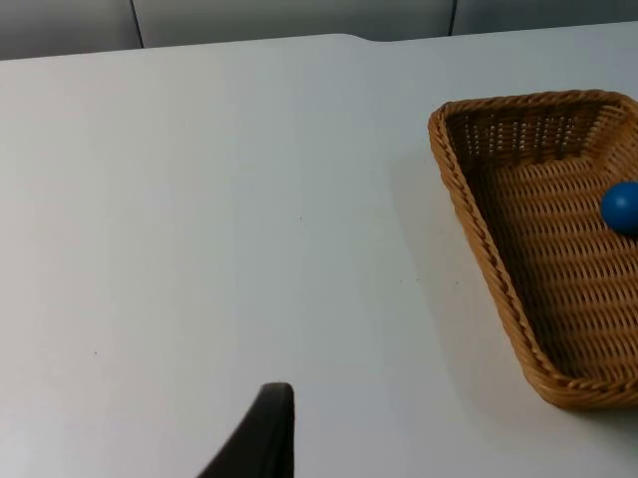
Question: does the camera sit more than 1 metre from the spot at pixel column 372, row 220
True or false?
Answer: False.

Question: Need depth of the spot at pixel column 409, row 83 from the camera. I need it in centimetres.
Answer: 69.2 centimetres.

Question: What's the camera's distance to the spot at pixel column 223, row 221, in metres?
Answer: 0.546 metres.

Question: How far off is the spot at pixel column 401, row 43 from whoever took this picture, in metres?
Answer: 0.748 metres.

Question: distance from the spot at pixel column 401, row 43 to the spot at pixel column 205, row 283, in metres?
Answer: 0.420 metres.

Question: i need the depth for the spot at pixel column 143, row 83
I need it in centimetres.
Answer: 69.0 centimetres.

